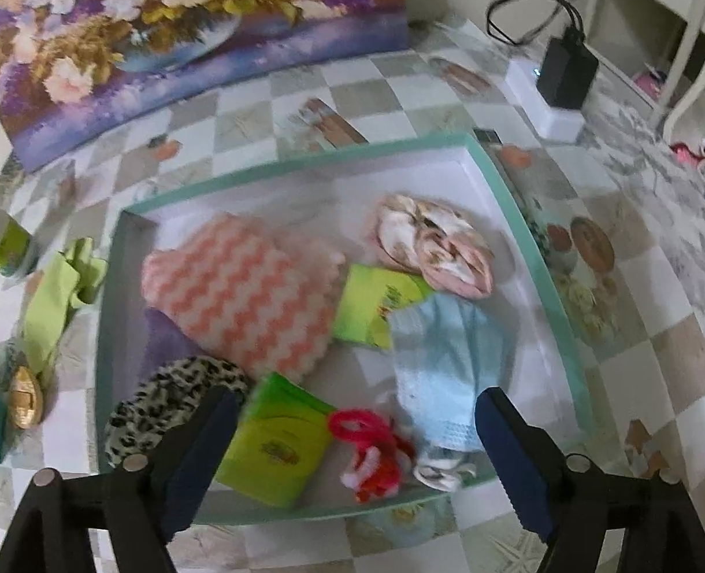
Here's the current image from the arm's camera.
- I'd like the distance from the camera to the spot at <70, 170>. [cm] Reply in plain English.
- The distance from the camera to the spot at <70, 170> is 34 centimetres.
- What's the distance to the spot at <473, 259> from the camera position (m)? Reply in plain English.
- In camera coordinates, the spot at <473, 259> has a depth of 0.19 metres.
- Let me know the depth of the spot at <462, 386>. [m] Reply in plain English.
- Measured from the camera, the spot at <462, 386> is 0.17 metres away.
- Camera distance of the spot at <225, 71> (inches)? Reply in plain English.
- Measured from the camera, the spot at <225, 71> is 14 inches away.
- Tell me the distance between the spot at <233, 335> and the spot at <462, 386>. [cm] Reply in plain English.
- The estimated distance from the spot at <462, 386> to the spot at <233, 335> is 13 centimetres.
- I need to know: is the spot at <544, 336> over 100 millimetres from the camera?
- yes
